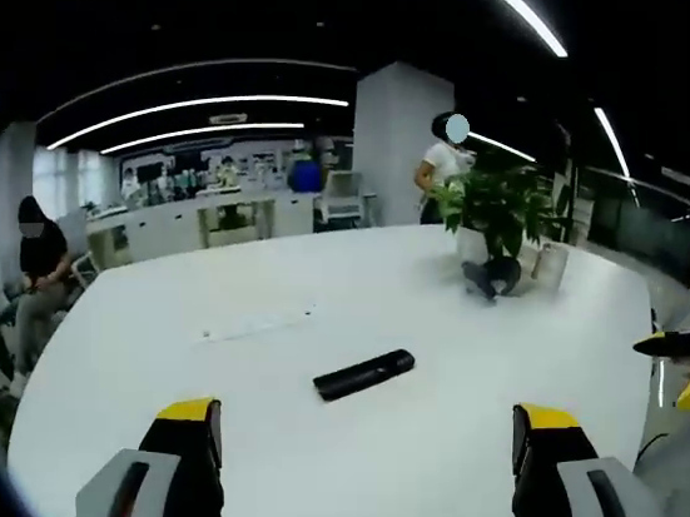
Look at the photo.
Judging from the image, how far is the thin white strip at <257, 324> from the black remote control at <363, 374>?
(A) 22.9 centimetres
(B) 45.8 centimetres
(A) 22.9 centimetres

What's the depth to the leafy potted plant at <497, 204>?
(A) 121.9 centimetres
(B) 12.1 centimetres
(C) 26.1 centimetres
(D) 56.4 centimetres
(D) 56.4 centimetres

how far away is the small white cup at <544, 264> from the camera in this shot
(A) 83.6 centimetres
(B) 59.0 centimetres
(C) 118.6 centimetres
(D) 168.1 centimetres
(B) 59.0 centimetres

Give me the range from the camera to the thin white strip at <257, 324>.
(A) 45.9 centimetres
(B) 77.5 centimetres
(C) 27.2 centimetres
(A) 45.9 centimetres

Could you work out the distance between the big white table at <482, 364> and the leafy potted plant at <497, 204>?
(A) 40.4 centimetres
(B) 132.0 centimetres
(C) 73.0 centimetres
(A) 40.4 centimetres

Given the black remote control at <363, 374> and point <218, 322>, return the one farther from the camera.
(A) point <218, 322>
(B) the black remote control at <363, 374>
(A) point <218, 322>

The big white table at <482, 364> vs point <307, 169>: is the first one farther from the camera?
(A) No
(B) Yes
(A) No

